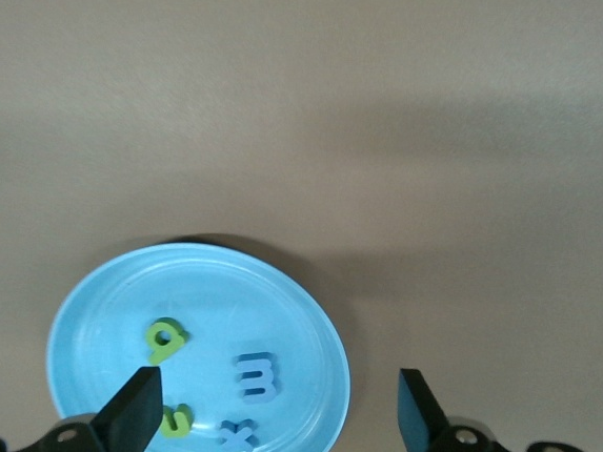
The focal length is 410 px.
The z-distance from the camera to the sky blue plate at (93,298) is 26.4 cm.
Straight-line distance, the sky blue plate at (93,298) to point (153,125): 11.8 cm.
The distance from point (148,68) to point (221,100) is 4.6 cm.
